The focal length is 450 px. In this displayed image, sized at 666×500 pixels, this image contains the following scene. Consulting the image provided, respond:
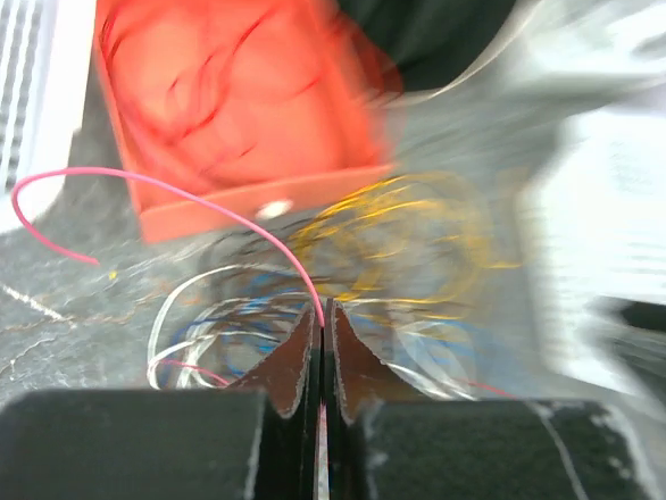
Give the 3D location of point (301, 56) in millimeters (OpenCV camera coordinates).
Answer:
(-29, -181, 416)

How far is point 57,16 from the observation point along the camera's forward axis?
245 mm

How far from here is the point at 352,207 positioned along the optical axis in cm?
39.7

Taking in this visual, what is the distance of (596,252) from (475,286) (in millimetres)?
106

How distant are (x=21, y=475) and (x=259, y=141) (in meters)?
0.371

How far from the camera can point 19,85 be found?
0.318 meters

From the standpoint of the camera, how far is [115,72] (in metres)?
0.350

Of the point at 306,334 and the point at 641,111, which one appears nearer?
the point at 306,334

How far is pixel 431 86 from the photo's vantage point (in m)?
0.391

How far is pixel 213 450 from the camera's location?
0.101 feet

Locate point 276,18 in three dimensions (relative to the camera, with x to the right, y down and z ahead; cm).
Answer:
(-5.3, -21.8, 41.9)

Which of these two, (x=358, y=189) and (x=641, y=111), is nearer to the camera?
(x=358, y=189)

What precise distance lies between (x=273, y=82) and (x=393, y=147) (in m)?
0.130

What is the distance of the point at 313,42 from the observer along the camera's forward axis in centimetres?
39.2

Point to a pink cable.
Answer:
(131, 175)

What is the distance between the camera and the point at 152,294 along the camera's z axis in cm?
31.6

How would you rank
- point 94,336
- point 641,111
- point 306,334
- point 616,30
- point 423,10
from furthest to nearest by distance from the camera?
point 641,111 > point 616,30 > point 423,10 > point 94,336 > point 306,334

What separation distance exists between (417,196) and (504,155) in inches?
5.42
